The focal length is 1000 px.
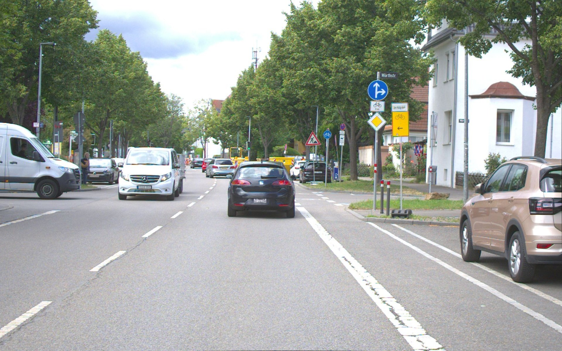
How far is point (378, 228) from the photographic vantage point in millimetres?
22214

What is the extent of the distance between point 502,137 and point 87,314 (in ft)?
133

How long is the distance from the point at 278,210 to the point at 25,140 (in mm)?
14608

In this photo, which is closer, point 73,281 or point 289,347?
point 289,347

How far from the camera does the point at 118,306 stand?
10.1 meters

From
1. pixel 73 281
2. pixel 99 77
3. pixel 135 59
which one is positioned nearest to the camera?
pixel 73 281

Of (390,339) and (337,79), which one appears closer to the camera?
(390,339)

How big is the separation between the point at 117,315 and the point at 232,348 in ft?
6.62

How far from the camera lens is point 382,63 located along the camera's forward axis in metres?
46.4

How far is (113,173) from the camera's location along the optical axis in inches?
2106

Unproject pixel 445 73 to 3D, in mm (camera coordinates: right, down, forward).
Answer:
(9085, -5317, 54625)

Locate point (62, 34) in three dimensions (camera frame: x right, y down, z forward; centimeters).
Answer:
(-907, -571, 4202)

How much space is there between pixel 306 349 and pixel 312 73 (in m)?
40.0

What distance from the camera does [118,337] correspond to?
8.43 metres

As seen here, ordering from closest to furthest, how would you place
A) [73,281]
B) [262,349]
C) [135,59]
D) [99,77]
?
[262,349] → [73,281] → [99,77] → [135,59]

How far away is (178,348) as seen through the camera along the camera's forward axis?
7929mm

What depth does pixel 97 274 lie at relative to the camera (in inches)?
500

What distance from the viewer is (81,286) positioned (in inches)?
456

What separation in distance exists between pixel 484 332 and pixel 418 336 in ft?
2.41

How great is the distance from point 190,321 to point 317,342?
136cm

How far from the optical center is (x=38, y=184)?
113 feet

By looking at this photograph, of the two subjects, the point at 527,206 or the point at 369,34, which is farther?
the point at 369,34

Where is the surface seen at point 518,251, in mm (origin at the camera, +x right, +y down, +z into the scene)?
(3013, 996, 12641)
